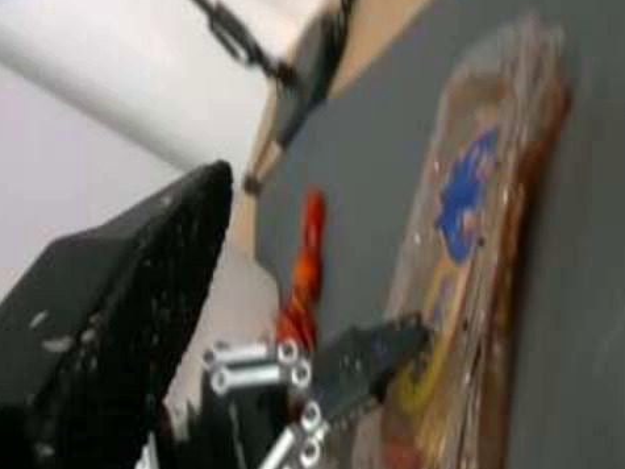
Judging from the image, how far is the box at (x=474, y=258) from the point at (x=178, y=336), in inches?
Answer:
roughly 9.3 in
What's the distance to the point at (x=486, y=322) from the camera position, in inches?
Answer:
roughly 12.0 in
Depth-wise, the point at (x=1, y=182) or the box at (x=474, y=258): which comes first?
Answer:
the box at (x=474, y=258)
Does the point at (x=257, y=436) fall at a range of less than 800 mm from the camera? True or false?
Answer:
true
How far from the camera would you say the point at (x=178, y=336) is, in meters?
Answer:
roughly 0.109 m
